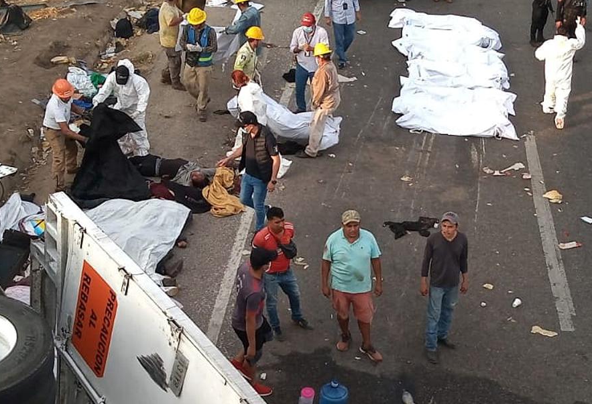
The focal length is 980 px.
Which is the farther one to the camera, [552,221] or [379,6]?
[379,6]

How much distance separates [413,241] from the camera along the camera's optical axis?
1072 centimetres

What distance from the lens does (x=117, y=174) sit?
10979 mm

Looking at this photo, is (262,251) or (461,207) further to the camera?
(461,207)

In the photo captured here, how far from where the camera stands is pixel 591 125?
13.8 metres

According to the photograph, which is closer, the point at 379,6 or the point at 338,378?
the point at 338,378

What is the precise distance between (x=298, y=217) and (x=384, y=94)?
403 cm

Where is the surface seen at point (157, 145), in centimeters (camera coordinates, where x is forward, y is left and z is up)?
(1261, 176, 72)

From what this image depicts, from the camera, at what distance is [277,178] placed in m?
11.7

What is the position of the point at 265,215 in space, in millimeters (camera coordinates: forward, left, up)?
(10559, 328, -143)

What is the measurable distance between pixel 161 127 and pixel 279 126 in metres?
1.66

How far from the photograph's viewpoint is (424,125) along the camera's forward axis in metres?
13.4

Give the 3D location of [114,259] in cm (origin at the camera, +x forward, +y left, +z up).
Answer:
(624, 115, -36)

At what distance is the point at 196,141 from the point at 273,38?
13.3 ft

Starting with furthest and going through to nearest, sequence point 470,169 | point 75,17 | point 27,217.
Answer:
point 75,17 > point 470,169 > point 27,217

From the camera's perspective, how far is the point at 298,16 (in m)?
17.2

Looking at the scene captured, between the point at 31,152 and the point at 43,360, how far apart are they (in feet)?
23.4

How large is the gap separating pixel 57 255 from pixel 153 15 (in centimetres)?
982

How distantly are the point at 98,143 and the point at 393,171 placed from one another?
3.67 metres

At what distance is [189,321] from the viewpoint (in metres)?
5.48

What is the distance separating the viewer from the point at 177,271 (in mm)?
9964

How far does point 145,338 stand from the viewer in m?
5.87

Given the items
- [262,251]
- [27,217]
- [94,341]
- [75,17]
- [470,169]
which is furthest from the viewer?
[75,17]
